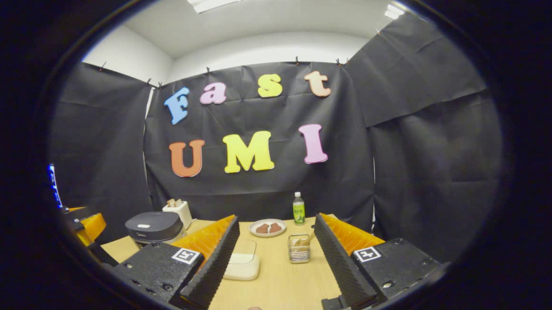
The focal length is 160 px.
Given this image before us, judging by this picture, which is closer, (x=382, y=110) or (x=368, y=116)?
(x=382, y=110)

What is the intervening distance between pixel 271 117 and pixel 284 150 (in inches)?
11.99

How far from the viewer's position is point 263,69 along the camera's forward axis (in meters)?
1.197

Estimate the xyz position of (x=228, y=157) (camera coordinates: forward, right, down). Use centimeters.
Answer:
(110.1, -35.4, 2.1)

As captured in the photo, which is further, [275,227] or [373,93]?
[373,93]

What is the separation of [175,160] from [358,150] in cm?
146.0

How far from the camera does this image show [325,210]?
1.035 meters

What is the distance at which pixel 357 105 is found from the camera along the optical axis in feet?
3.500

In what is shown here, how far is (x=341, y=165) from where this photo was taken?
105.8 centimetres

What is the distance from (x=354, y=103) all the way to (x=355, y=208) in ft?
3.119

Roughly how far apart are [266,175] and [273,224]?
420mm

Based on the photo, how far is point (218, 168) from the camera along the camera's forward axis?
3.578ft

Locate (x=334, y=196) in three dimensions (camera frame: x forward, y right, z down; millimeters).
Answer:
(1040, 436, 342)

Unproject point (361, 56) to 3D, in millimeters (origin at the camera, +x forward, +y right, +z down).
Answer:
(833, 692, -898)

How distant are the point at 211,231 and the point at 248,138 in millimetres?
1046

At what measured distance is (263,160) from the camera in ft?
3.637

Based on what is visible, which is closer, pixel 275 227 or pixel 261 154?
pixel 275 227

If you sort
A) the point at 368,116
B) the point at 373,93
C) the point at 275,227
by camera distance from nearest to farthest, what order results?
the point at 275,227 → the point at 373,93 → the point at 368,116

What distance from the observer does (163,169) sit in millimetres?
1047

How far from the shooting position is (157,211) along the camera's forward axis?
1000mm

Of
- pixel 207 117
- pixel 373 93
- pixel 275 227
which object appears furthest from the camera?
pixel 207 117

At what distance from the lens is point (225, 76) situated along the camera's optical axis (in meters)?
1.197

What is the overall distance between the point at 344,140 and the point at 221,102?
103.9cm
